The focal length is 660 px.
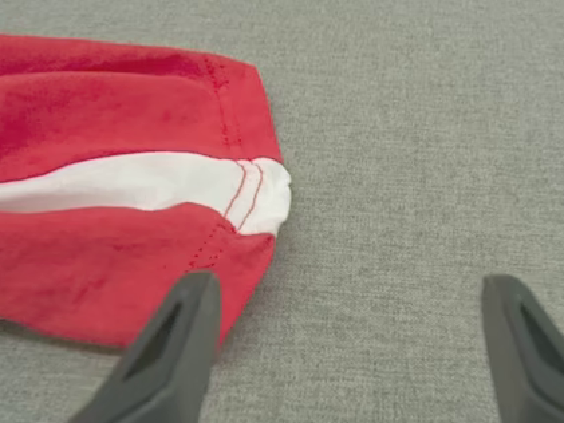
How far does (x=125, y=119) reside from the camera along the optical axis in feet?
0.765

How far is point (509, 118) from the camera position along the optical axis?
248 mm

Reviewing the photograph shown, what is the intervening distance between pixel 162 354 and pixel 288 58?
0.218 m

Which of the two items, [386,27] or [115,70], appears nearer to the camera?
[115,70]

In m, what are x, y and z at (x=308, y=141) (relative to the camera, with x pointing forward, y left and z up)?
(0.243, -0.010, 0.026)

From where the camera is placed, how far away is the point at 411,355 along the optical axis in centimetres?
17.4

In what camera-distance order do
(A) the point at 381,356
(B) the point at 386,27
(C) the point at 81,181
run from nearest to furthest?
(A) the point at 381,356 → (C) the point at 81,181 → (B) the point at 386,27

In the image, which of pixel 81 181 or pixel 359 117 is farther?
pixel 359 117

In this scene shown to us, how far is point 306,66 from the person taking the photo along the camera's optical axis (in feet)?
0.931

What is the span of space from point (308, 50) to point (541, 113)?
0.104 m

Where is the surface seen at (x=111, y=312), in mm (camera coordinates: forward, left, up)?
(177, 45, -27)

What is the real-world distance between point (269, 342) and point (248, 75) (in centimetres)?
12.2

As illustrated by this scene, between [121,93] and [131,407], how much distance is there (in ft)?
0.574

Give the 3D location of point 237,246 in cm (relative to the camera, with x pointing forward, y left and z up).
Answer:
(18.2, 1.2, -1.0)

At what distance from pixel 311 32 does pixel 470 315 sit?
17.3 centimetres

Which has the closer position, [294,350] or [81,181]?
[294,350]

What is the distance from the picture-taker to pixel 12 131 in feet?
0.716

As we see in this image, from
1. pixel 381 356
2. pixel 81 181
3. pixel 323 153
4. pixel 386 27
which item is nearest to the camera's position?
pixel 381 356

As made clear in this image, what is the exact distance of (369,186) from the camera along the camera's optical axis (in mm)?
223

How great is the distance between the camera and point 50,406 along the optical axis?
172mm

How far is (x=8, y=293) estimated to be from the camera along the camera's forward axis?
0.178m

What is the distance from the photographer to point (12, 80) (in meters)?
0.223

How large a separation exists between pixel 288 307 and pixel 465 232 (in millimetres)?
62
